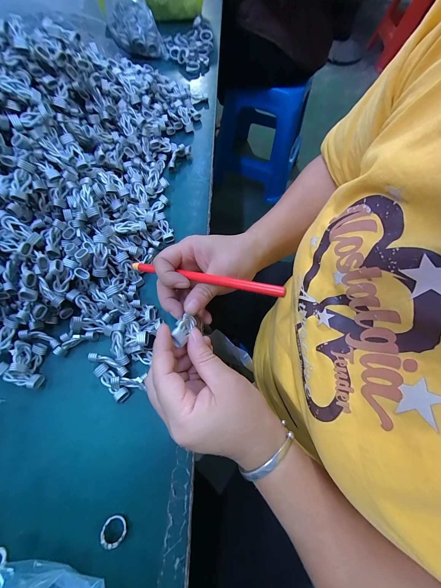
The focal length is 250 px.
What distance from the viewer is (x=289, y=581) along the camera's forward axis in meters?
0.35

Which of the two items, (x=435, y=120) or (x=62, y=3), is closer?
(x=435, y=120)

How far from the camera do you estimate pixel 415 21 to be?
1.31 m

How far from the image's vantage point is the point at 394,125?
0.514 feet

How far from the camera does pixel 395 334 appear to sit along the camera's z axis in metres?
0.14

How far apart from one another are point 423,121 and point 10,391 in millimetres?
406

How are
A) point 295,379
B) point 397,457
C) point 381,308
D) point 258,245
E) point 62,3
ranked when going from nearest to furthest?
point 397,457
point 381,308
point 295,379
point 258,245
point 62,3

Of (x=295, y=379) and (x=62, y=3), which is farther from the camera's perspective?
(x=62, y=3)

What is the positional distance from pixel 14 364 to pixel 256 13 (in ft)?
3.15

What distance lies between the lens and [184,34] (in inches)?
19.18

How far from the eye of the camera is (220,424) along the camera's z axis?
170 mm

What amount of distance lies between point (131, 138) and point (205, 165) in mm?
112

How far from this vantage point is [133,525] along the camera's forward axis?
8.59 inches

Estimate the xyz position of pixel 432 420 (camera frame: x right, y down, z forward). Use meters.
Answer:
(0.097, 0.058, 0.113)

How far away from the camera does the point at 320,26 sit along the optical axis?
0.67m

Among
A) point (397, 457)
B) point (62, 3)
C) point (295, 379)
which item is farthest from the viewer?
point (62, 3)

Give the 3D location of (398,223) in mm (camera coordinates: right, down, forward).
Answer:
(108, -43, 150)

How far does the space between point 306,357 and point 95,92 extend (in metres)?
0.41

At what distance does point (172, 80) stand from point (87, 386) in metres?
0.53

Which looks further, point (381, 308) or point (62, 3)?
point (62, 3)

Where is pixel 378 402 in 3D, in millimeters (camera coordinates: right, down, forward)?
(87, 60, 136)

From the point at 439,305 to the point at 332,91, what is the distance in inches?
74.82

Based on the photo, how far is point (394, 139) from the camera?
15.5 cm
